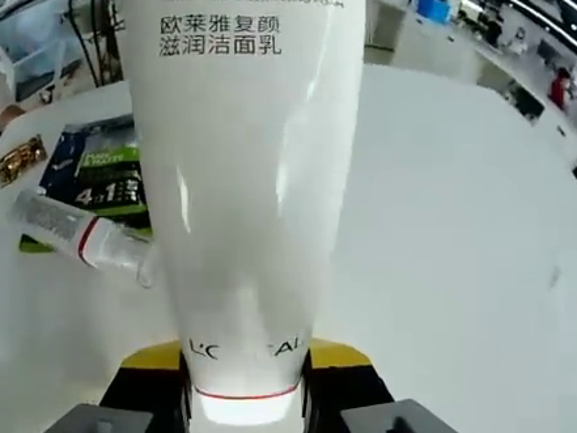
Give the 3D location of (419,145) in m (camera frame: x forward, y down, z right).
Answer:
(0.279, -0.078, 0.149)

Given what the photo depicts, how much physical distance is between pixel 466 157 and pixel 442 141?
0.122ft

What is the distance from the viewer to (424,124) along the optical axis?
0.317 metres

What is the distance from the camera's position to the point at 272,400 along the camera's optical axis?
90mm

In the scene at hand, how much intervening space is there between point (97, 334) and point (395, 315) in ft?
0.581

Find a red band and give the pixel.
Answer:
[81, 234]

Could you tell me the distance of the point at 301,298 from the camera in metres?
0.070

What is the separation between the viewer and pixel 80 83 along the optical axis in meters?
1.099

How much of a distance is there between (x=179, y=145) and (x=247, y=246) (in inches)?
0.99

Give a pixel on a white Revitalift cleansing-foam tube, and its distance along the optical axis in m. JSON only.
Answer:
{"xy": [245, 109], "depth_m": 0.047}

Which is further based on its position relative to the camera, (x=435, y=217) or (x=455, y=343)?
(x=435, y=217)

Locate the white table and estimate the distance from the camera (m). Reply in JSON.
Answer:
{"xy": [454, 254], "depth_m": 0.193}

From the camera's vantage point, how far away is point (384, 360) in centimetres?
13.7

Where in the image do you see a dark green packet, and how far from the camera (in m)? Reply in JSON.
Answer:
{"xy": [104, 177], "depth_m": 0.182}

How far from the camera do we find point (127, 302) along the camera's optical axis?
13.2 centimetres

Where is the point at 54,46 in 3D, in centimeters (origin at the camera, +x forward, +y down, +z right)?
(81.5, -90.6, -114.4)

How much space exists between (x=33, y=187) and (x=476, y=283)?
1.269 feet

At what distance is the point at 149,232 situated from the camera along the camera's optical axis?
16.1cm

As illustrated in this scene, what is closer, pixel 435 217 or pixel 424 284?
pixel 424 284

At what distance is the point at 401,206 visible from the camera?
0.214 meters

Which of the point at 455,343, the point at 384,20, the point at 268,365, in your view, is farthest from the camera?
the point at 384,20
